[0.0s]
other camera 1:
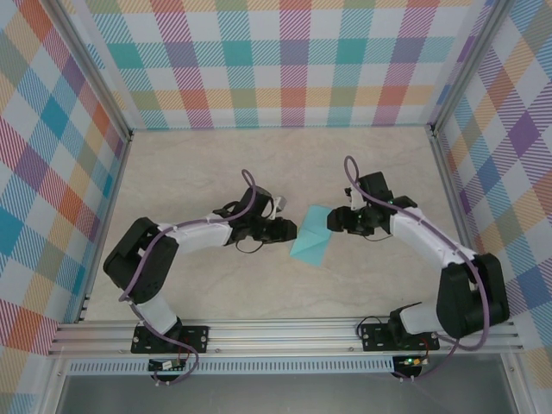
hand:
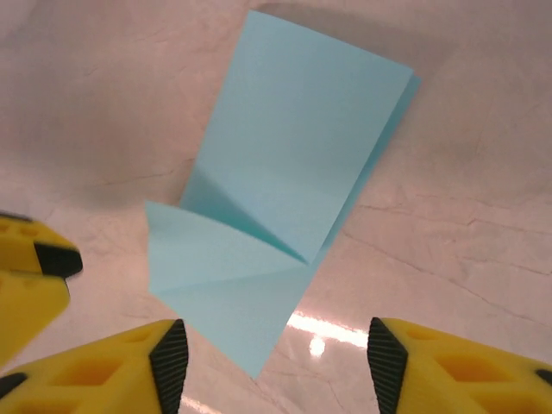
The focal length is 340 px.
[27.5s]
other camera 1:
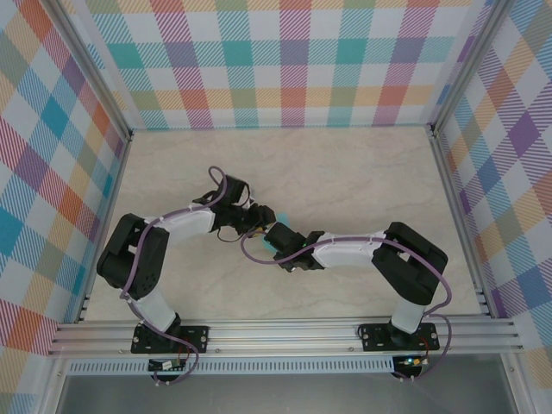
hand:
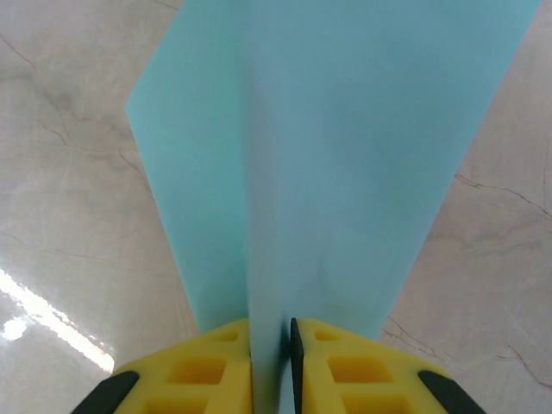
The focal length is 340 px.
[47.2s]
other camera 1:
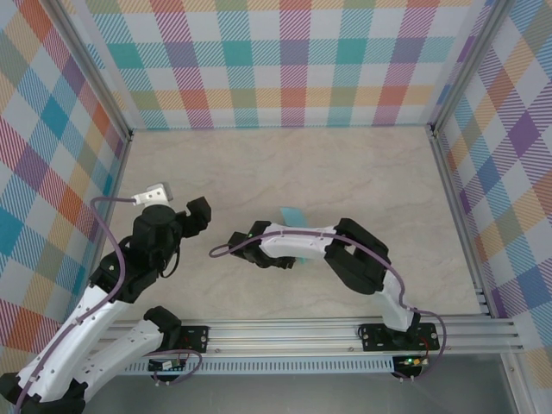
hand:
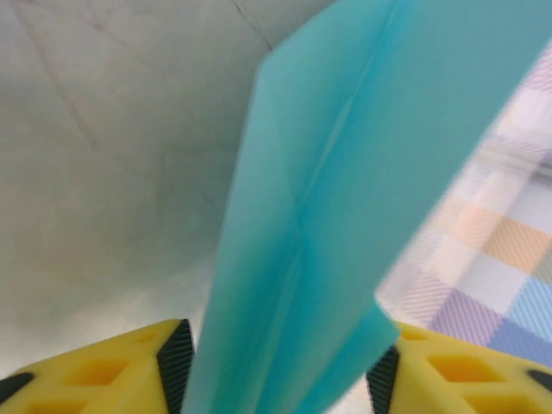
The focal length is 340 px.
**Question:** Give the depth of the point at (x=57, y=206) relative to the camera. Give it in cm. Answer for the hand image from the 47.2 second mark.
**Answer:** About 8.0 centimetres.

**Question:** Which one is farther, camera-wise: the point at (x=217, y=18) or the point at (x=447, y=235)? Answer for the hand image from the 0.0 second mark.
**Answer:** The point at (x=217, y=18) sits farther back.

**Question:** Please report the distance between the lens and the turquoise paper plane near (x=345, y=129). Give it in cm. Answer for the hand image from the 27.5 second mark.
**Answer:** I'd estimate 10.0 centimetres.

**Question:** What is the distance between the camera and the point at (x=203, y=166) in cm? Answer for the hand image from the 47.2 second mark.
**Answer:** About 10.4 centimetres.

